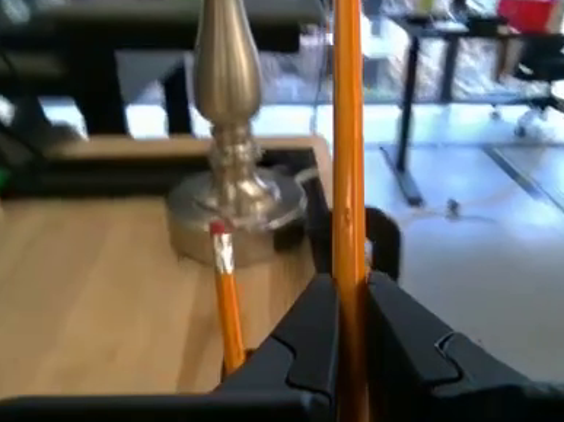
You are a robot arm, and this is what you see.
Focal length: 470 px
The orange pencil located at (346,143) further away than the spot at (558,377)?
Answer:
No
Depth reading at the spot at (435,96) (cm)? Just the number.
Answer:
331.6
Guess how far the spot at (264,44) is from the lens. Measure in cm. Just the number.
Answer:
77.7
